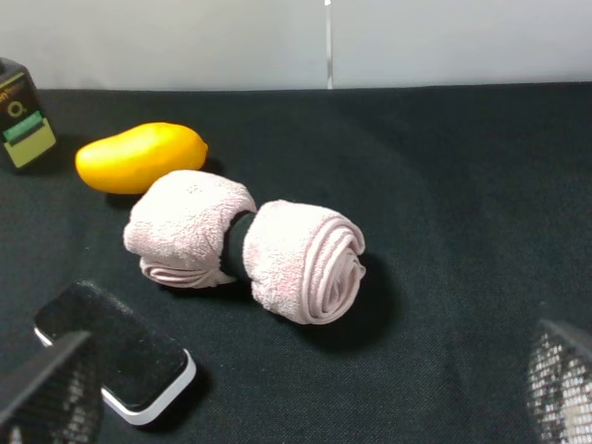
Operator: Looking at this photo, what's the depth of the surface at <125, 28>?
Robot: 64.9 cm.
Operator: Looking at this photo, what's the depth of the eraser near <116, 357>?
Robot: 39.6 cm.
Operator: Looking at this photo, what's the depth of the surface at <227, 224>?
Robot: 42.4 cm.
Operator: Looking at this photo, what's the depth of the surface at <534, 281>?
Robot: 45.6 cm.
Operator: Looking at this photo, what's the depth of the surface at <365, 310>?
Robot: 44.5 cm.
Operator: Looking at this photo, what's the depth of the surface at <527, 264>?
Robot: 46.9 cm.
